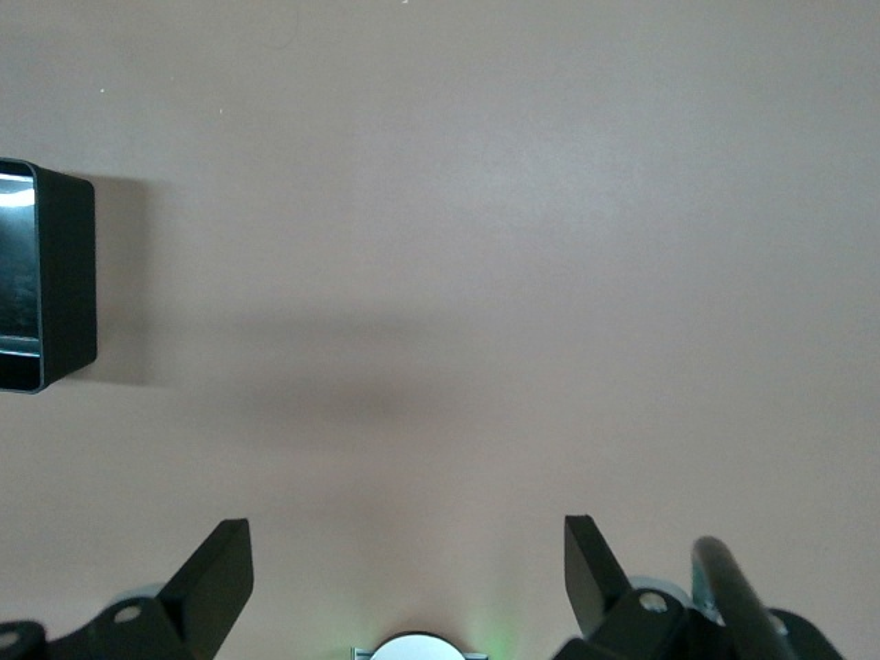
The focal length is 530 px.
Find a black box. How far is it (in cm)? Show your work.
Location: (47, 206)
Edges: (48, 171), (48, 385)
Size in the image = 385 - 171 = 214 px
True size ≈ 22.6 cm
Depth = focal length · true size / size in the image = 530 · 22.6 / 214 = 56.0 cm
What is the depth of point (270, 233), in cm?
63.1
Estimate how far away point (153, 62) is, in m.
0.601
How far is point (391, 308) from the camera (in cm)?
64.3
